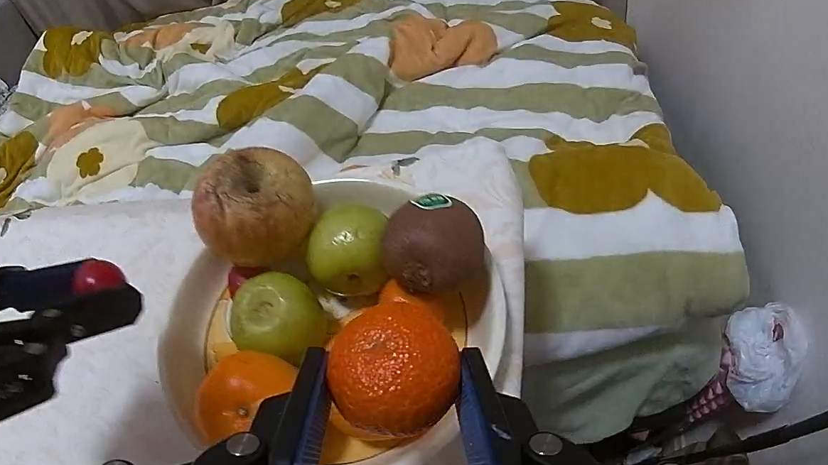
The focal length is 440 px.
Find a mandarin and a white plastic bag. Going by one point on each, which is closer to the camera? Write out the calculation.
Mandarin: pixel (394, 362), depth ≈ 10.2 cm
White plastic bag: pixel (753, 339), depth ≈ 44.6 cm
Comparison: 10.2 < 44.6
Closer to the camera: mandarin
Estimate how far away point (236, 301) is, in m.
0.22
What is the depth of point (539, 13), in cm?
80.3
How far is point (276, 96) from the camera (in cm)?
69.9
